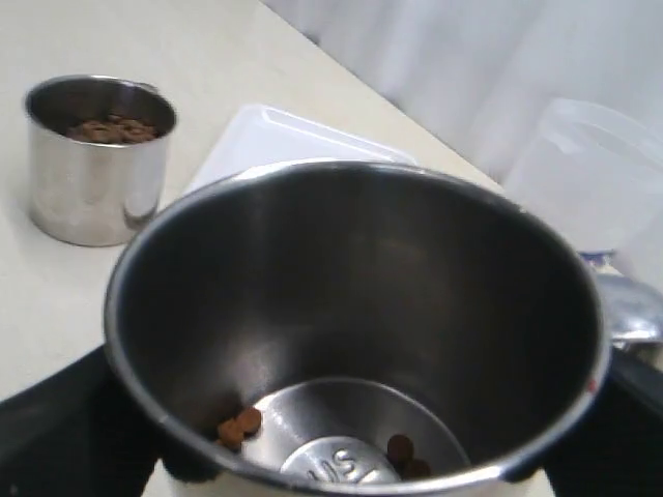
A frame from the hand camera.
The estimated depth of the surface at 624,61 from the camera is 0.48m.
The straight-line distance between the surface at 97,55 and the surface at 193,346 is 0.51m.
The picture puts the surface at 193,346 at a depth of 0.11m.
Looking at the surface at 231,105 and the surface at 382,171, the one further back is the surface at 231,105.
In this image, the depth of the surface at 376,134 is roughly 0.61m.
